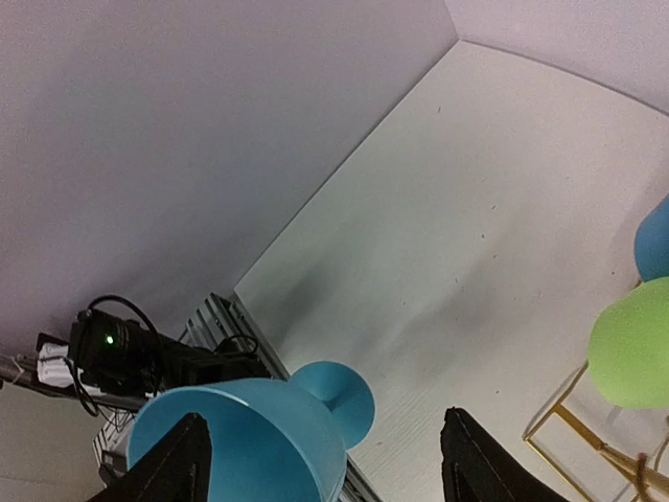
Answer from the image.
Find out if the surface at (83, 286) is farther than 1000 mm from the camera no
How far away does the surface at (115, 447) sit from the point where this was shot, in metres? 0.650
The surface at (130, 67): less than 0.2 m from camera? no
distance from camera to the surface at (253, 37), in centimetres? 44.7
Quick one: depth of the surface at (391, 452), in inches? 16.2
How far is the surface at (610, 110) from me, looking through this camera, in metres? 0.417
